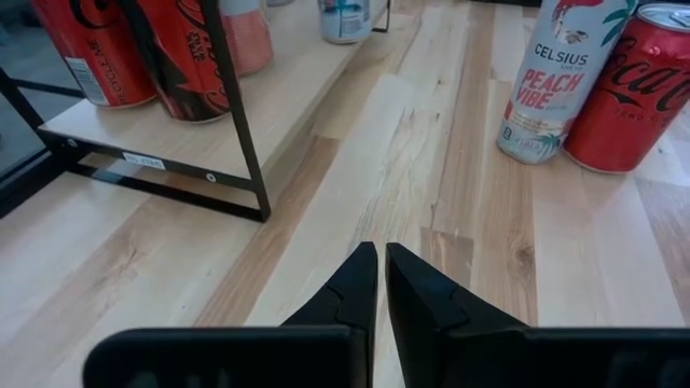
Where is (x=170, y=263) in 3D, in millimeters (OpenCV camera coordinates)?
(-127, 47, 249)

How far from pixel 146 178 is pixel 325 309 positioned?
0.999 feet

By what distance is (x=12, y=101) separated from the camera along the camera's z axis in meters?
0.284

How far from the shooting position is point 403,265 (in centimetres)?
8.7

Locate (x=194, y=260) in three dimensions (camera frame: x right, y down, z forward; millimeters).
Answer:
(-111, 45, 250)

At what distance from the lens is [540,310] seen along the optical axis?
0.729 ft

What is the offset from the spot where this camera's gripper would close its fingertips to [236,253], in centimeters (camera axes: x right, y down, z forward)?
(-9.2, 2.2, 14.5)

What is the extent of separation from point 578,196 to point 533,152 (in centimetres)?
5.2

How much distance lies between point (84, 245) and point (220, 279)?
0.375ft

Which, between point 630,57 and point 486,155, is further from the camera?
point 486,155

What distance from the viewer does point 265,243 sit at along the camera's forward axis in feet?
0.854

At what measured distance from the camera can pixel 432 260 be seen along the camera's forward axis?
24.9cm

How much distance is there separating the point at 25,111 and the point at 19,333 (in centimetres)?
18.4

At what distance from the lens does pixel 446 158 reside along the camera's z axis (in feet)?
1.072

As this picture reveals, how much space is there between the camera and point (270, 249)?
256mm

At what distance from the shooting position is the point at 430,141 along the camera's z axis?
345mm

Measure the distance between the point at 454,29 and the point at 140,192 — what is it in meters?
0.494

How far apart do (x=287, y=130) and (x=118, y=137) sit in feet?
0.441

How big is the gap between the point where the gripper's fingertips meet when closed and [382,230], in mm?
160

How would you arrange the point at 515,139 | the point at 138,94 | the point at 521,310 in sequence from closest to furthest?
1. the point at 521,310
2. the point at 138,94
3. the point at 515,139

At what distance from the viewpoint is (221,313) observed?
22.2 centimetres

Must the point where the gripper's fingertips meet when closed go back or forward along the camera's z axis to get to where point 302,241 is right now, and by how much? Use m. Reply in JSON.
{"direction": "forward", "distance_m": 0.151}

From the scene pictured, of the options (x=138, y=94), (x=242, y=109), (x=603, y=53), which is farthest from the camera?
(x=138, y=94)

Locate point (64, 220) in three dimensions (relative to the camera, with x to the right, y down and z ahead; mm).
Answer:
(-228, 18, 276)

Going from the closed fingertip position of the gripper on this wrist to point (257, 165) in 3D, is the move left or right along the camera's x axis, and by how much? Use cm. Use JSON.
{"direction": "left", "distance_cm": 7.0}

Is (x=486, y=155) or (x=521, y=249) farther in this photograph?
(x=486, y=155)

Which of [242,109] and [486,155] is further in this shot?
[486,155]
